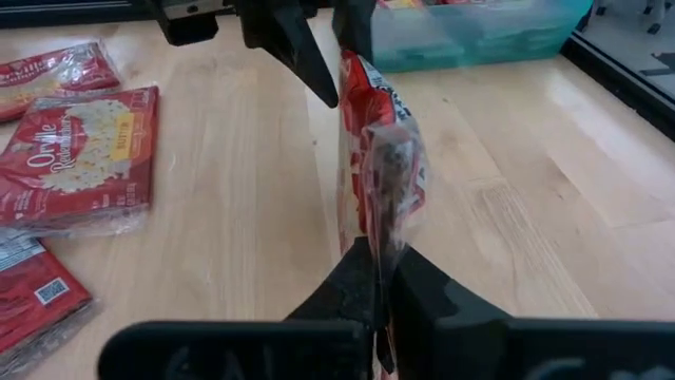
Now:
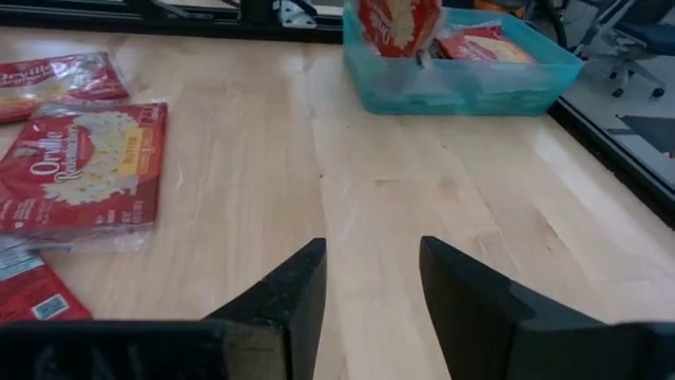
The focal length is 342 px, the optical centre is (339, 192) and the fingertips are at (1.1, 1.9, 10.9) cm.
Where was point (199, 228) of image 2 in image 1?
[192, 205]
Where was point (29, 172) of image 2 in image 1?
[26, 165]
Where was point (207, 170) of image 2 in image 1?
[199, 148]
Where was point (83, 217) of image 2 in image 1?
[80, 204]
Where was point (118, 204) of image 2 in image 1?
[112, 188]
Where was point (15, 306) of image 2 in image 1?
[19, 291]
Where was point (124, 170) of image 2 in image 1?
[117, 155]
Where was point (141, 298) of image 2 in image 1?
[140, 277]
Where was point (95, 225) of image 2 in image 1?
[91, 210]
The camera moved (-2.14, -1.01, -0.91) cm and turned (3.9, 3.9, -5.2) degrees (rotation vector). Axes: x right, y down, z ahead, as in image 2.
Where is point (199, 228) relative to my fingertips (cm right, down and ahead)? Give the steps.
Match in image 1: (192, 205)
Lens distortion: small
With the camera's turn undone = (192, 205) rotated by (-3.9, -3.9, 5.2) degrees = (161, 214)
Parallax in x = 161 − 199 = -38 px
Pixels from centre = 161 − 339 = -178 px
Depth = (focal length × move right − pixels from centre × move ahead) / parallax = (342 × (-2.14) − (-178) × (-0.91)) / (-38) = (-731.88 − 161.98) / (-38) = -893.86 / (-38) = 23.5 cm
Right of the camera = (x − centre x) × depth / focal length = (199 − 339) × 23.5 / 342 = -9.6 cm
Down from the camera = (y − centre y) × depth / focal length = (228 − 192) × 23.5 / 342 = 2.5 cm
Offset = (right, down, depth) − fingertips = (-9.6, 2.5, 23.5) − (1.1, 1.9, 10.9) = (-10.7, 0.6, 12.6) cm
Would closing now pinch that exact spot? no
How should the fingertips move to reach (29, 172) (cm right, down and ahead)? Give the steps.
Match in image 1: (26, 165)
Lens distortion: small
With the camera's turn undone = (26, 165) rotated by (-3.9, -3.9, 5.2) degrees = (-14, 156)
Parallax in x = -14 − 29 = -43 px
Pixels from centre = -14 − 339 = -353 px
Depth = (focal length × move right − pixels from centre × move ahead) / parallax = (342 × (-2.14) − (-353) × (-0.91)) / (-43) = (-731.88 − 321.23) / (-43) = -1053.11 / (-43) = 24.5 cm
Right of the camera ≈ -22.6 cm
Down from the camera ≈ -1.4 cm
Offset = (right, down, depth) − fingertips = (-22.6, -1.4, 24.5) − (1.1, 1.9, 10.9) = (-23.7, -3.3, 13.6) cm
Would closing now pinch that exact spot? no
